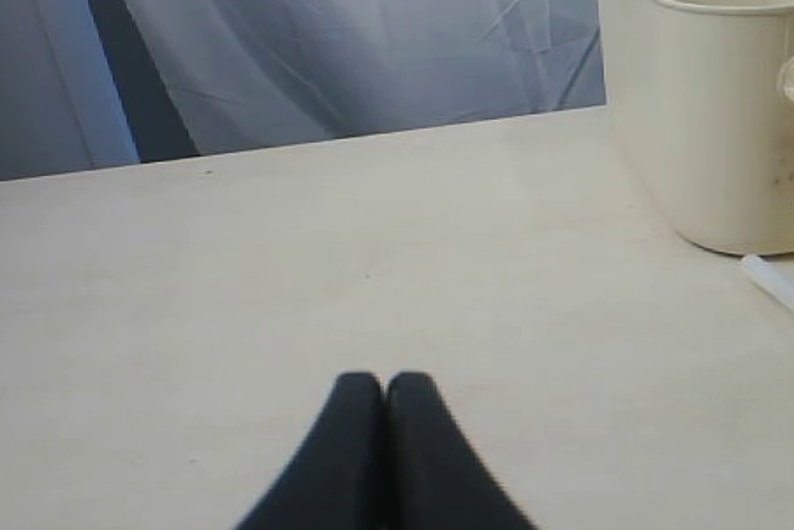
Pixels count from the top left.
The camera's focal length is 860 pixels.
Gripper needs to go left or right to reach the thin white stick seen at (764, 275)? Right
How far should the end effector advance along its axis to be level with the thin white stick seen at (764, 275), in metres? 0.309 metres
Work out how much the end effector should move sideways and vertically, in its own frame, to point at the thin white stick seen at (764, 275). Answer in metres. 0.198 metres right / 0.122 metres down
